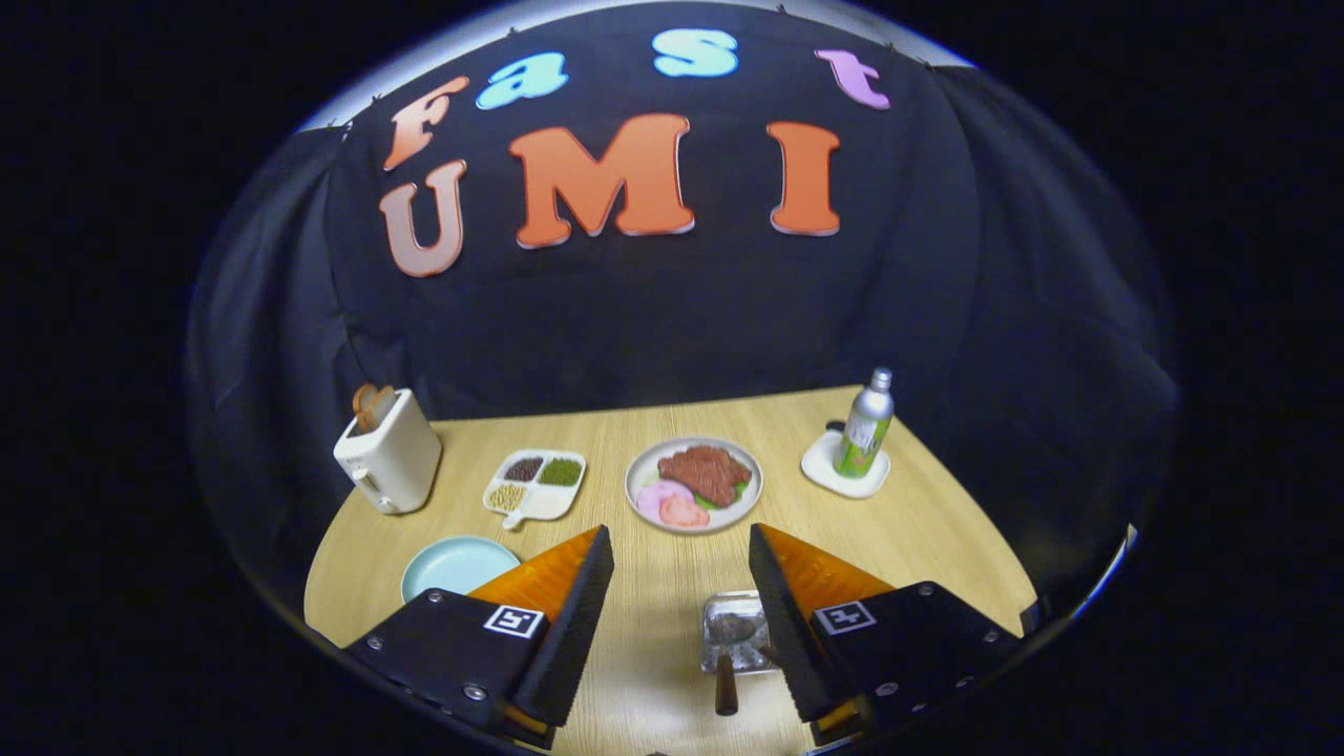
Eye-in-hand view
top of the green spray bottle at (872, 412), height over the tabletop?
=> Its top is 19.1 cm up.
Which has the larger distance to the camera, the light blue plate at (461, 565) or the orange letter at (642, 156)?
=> It would be the orange letter.
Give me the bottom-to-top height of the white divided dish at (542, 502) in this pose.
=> Its top is 1.8 cm up.
